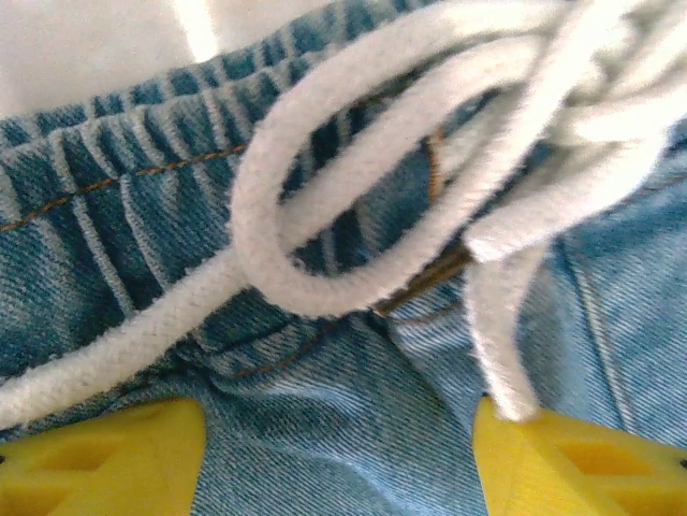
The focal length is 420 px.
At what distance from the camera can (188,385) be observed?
3.51 inches

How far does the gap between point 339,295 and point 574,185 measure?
0.049 m

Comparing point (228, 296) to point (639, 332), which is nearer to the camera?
point (228, 296)

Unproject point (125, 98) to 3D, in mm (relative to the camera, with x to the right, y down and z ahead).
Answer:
(-43, -33, 85)

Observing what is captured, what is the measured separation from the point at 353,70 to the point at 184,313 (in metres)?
0.053

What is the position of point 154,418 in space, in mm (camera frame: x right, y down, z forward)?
(-33, 29, 77)

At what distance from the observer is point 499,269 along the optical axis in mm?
86

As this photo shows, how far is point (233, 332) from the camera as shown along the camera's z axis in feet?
0.294

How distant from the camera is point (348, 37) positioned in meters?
0.089

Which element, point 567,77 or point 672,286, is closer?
point 567,77

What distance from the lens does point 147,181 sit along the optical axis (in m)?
0.083

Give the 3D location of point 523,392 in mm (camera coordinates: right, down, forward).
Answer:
(36, 25, 81)

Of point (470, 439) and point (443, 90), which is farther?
point (470, 439)

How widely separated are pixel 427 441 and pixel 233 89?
0.289 feet

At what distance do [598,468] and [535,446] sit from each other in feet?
0.046

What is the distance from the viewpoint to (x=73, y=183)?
0.082 m

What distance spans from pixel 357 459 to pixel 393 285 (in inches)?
1.69

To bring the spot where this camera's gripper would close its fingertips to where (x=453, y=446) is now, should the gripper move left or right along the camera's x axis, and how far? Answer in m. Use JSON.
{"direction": "right", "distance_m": 0.027}

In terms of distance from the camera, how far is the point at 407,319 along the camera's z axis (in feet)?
0.298

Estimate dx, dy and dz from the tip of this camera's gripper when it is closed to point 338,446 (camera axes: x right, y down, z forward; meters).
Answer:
(0.000, 0.007, 0.000)

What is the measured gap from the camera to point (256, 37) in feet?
0.299

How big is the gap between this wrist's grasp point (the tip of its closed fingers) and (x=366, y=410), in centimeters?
0.6

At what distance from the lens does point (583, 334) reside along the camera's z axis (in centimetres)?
10.8
